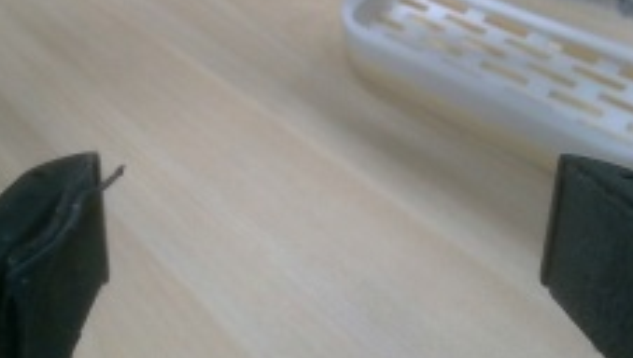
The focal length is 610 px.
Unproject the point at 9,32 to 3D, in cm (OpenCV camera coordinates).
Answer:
(-18.6, -8.9, 35.0)

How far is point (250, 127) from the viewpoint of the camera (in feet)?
0.914

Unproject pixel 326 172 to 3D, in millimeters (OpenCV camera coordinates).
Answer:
(4, -3, 259)

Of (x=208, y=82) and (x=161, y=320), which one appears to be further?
(x=208, y=82)

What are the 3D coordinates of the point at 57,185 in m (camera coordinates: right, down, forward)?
(-0.036, 0.001, 0.083)

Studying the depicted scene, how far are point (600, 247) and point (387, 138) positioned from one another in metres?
0.179

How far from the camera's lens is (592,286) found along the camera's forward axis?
0.093 metres

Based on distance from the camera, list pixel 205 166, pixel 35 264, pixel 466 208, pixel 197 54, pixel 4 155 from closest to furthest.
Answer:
pixel 35 264, pixel 466 208, pixel 205 166, pixel 4 155, pixel 197 54

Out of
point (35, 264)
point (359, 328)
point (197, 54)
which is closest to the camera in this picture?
point (35, 264)

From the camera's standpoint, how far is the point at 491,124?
25.1 cm

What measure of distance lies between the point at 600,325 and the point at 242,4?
0.939 feet

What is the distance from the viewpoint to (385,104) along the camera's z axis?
10.95 inches

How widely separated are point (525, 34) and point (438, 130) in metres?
0.062

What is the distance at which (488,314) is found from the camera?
0.214 m

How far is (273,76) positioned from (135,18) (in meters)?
0.104

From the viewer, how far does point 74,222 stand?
0.079m

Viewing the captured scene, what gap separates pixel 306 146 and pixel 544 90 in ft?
0.332

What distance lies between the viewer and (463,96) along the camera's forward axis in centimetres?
25.2

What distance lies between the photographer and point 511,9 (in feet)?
0.939

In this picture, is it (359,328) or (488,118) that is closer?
(359,328)

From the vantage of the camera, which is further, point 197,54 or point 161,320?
point 197,54

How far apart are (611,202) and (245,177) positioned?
188 mm

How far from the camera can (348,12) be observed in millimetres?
283
